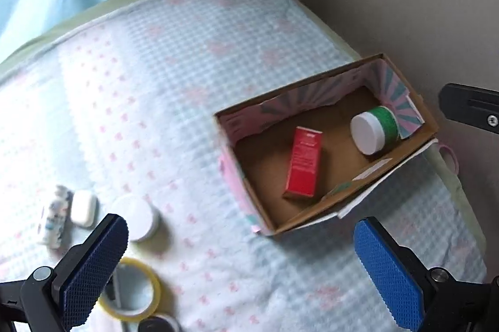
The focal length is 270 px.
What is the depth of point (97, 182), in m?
0.406
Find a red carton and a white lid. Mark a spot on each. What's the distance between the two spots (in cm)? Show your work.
Red carton: at (301, 182), depth ≈ 37.6 cm
White lid: at (141, 217), depth ≈ 35.4 cm
Gap in the image plane ≈ 23.4 cm
Depth gap = 37.6 - 35.4 = 2.2 cm
Total distance = sqrt(gap in the image plane^2 + depth gap^2) = sqrt(23.4^2 + 2.2^2) = 23.5 cm
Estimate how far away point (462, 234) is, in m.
0.364
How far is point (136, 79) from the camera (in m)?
0.489
